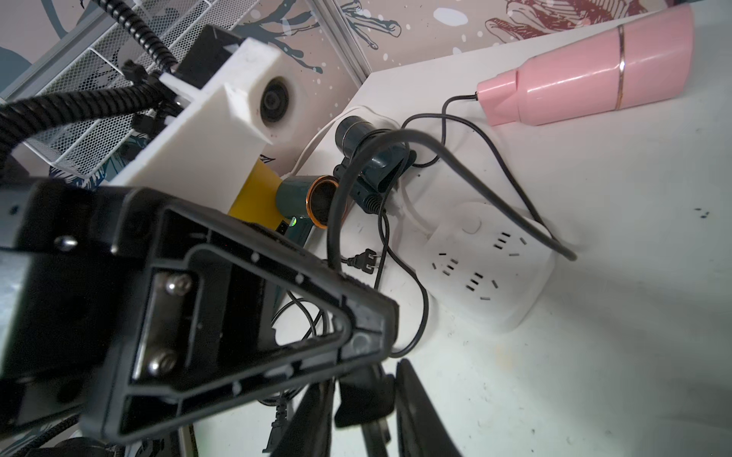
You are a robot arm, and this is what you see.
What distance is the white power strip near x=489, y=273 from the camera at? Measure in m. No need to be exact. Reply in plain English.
From where the picture was taken, the white power strip near x=489, y=273 is about 0.21 meters away.
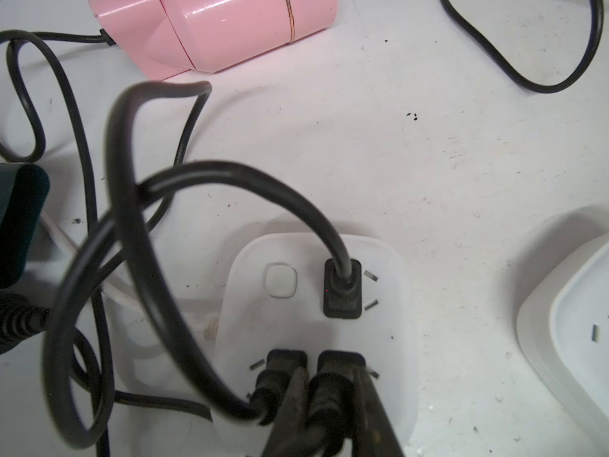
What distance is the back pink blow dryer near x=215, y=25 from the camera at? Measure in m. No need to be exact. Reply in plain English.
From where the picture was taken, the back pink blow dryer near x=215, y=25 is about 0.19 meters away.
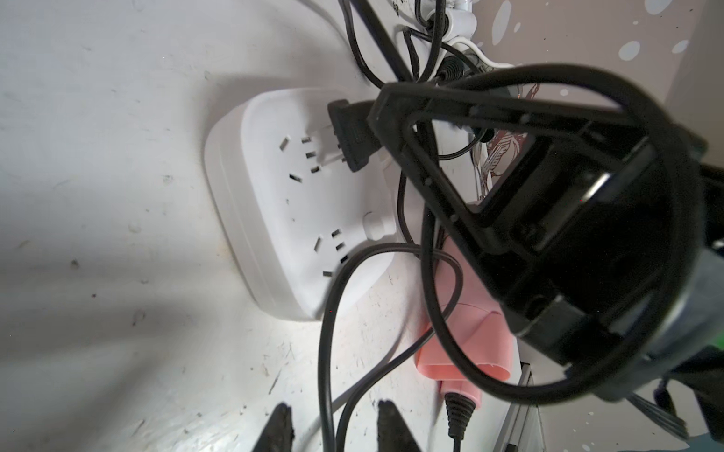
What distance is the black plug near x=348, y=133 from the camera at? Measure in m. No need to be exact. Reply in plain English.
From where the picture was taken, the black plug near x=348, y=133 is about 0.12 meters away.
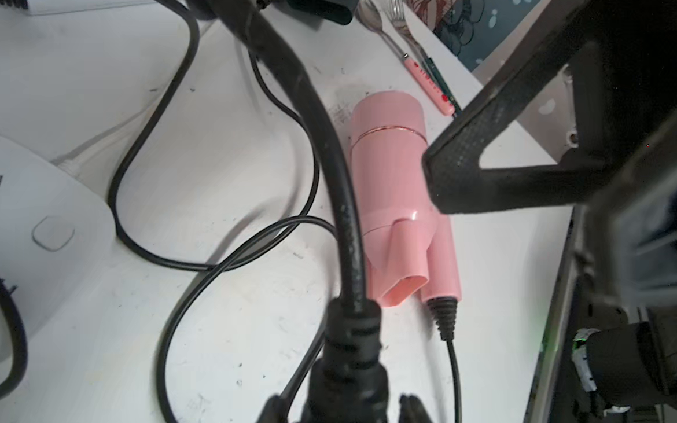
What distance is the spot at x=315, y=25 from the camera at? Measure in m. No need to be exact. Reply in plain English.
From where the picture was taken, the spot at x=315, y=25 is about 0.42 meters away.
